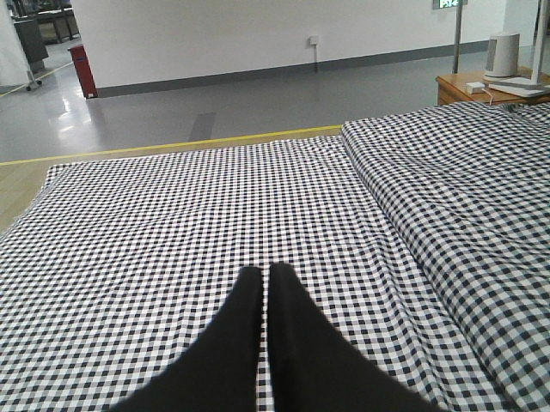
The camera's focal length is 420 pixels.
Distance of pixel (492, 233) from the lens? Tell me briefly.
In this image, the depth of pixel (492, 233) is roughly 74.7 cm.
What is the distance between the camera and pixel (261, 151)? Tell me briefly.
The distance from the camera to pixel (261, 151) is 143.0 cm.
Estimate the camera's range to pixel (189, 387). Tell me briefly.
Measured from the camera, pixel (189, 387) is 6.4 cm away.
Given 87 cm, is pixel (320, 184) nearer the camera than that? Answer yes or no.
No.
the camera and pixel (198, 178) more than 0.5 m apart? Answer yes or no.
Yes.
